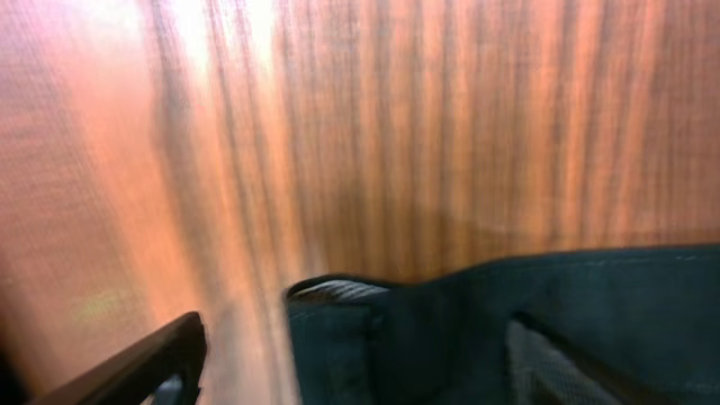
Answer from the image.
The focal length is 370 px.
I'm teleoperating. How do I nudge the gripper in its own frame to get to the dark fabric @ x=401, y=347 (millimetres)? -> Approximately 13 millimeters to the right, 12 millimeters down and 6 millimeters forward.
